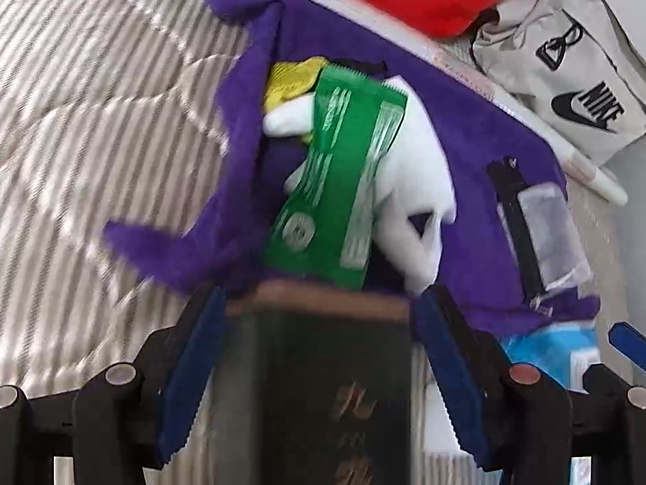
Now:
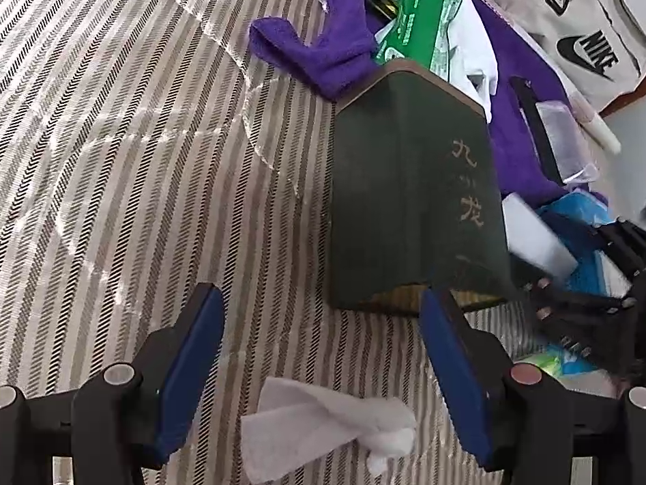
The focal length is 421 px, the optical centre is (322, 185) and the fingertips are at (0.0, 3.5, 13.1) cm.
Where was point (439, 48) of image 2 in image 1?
[361, 205]
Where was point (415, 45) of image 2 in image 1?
[330, 202]
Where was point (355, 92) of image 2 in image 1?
[236, 303]
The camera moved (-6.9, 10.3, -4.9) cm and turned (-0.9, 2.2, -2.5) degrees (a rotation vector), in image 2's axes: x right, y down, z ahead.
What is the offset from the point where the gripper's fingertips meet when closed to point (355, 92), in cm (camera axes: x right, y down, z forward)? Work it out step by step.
Same point in image 1: (236, 303)
Lens distortion: small
With the camera's turn undone = (236, 303) rotated by (0.9, -2.2, 2.5) degrees = (214, 293)
Parallax in y = 293 - 92 = 201 px
Pixels from centre = 293 - 185 = 108 px
Depth = (focal length * move down - pixels from centre * move ahead) / parallax = (421 * 10.3 - 108 * (-4.9)) / 201 = (4336.3 - (-529.2)) / 201 = 4865.5 / 201 = 24.2 cm
Right of the camera ~ 1.9 cm
Down from the camera ~ -5.5 cm
Offset = (right, down, depth) - fingertips = (1.9, -5.5, 24.2) - (0.0, 3.5, 13.1) = (1.9, -9.0, 11.1) cm
Would closing now pinch that exact spot? no
